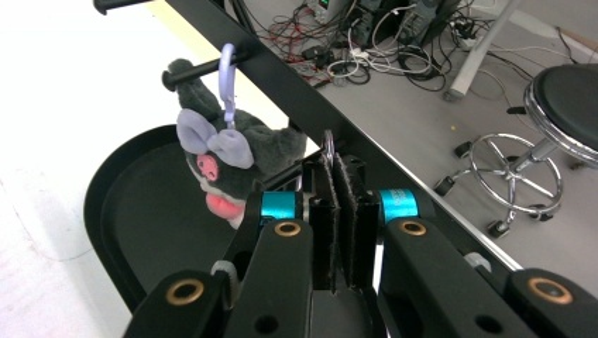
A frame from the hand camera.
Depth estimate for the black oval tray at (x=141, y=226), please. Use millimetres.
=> Around 279 millimetres.
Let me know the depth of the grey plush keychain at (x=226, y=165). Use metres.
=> It's roughly 0.179 metres from the lens.
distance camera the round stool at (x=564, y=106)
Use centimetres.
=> About 74.9 centimetres from the camera.
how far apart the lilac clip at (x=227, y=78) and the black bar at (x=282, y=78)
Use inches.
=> About 1.0 inches.
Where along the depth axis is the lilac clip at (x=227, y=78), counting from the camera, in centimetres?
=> Approximately 13.7 centimetres.
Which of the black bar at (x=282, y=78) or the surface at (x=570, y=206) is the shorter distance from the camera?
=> The closer one is the black bar at (x=282, y=78).
